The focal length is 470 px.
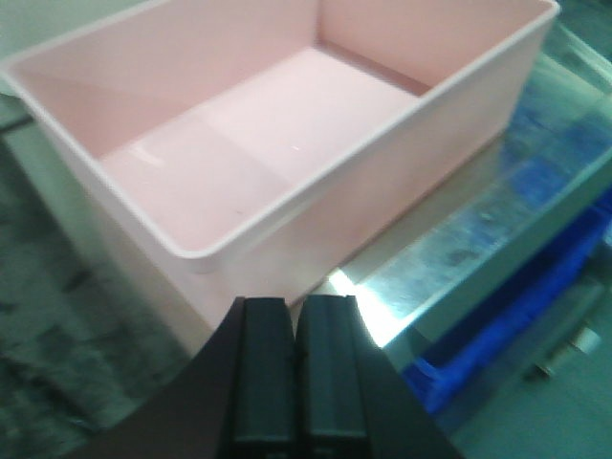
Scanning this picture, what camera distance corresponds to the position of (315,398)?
3.24 inches

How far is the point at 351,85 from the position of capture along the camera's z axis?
43.9 cm

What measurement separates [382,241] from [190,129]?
202mm

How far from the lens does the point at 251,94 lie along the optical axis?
0.444m

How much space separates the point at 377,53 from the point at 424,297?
0.274m

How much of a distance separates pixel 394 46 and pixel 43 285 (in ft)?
1.146

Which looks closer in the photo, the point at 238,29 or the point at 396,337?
the point at 396,337

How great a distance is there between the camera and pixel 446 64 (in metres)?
0.407

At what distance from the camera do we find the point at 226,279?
22.0 centimetres

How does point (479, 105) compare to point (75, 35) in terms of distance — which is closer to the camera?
point (479, 105)

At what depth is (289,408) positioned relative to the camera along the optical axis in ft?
0.273

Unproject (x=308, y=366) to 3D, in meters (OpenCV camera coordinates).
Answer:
(0.002, 0.030, 0.090)

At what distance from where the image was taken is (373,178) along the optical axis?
0.863 ft

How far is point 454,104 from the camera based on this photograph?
0.927 feet

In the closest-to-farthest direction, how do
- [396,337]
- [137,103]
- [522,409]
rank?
[396,337] < [137,103] < [522,409]

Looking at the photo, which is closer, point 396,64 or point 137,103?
point 137,103

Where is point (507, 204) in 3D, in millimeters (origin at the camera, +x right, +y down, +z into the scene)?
(143, -4, 324)

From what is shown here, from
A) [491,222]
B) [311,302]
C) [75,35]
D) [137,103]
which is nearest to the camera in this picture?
[311,302]

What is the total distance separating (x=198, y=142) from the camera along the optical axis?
1.313 ft

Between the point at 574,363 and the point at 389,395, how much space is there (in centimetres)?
129.8

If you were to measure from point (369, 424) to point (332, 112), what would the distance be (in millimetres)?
358

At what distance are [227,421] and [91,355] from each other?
23.9 cm

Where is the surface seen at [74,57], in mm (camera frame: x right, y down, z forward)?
(-163, -112, 353)
